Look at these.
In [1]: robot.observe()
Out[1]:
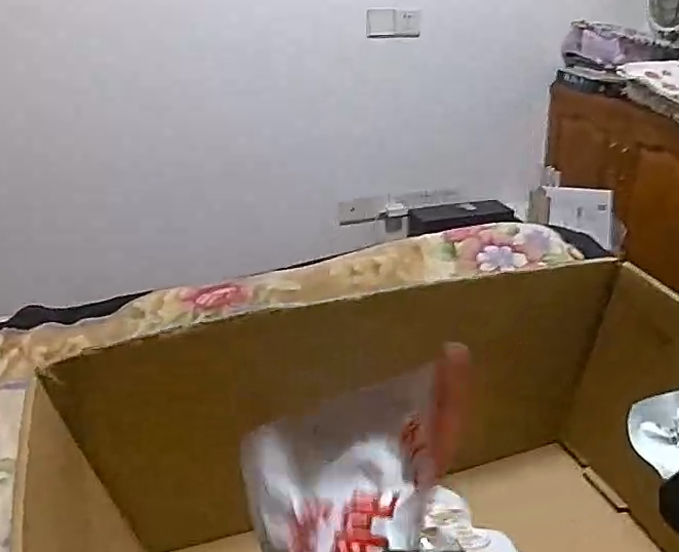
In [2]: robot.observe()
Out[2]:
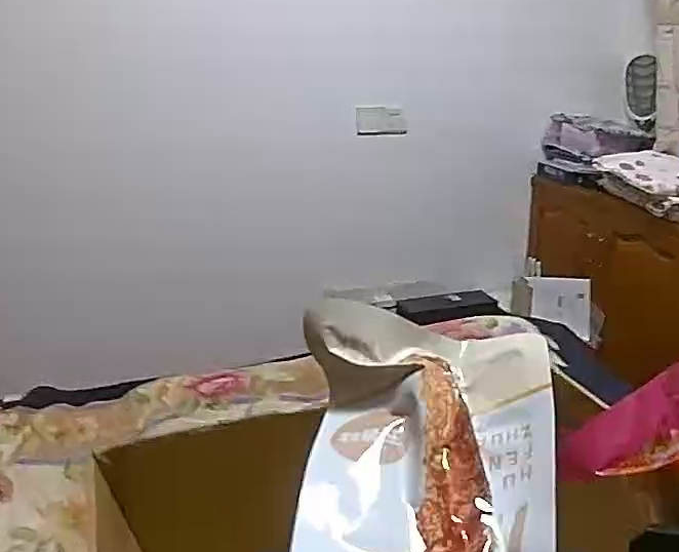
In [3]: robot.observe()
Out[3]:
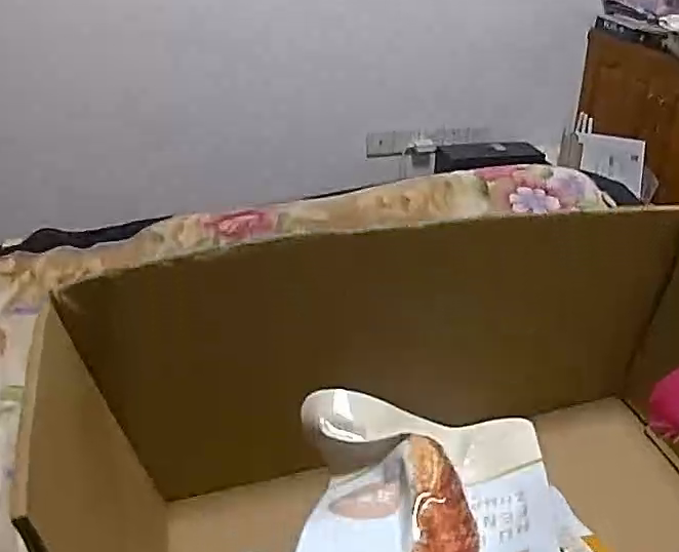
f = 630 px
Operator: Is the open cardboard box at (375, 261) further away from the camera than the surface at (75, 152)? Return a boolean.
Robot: false
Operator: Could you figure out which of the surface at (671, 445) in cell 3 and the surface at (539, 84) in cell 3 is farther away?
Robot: the surface at (539, 84) in cell 3
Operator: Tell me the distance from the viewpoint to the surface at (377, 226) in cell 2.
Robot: about 2.1 m
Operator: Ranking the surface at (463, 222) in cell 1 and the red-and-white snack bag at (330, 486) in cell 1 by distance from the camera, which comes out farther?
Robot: the surface at (463, 222) in cell 1
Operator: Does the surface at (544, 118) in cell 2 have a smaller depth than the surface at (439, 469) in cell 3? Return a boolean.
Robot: false
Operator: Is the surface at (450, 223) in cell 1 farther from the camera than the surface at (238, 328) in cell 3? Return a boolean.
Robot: true
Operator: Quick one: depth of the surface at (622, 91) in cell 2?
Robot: about 2.3 m
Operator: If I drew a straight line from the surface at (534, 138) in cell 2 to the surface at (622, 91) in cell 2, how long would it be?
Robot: about 0.5 m
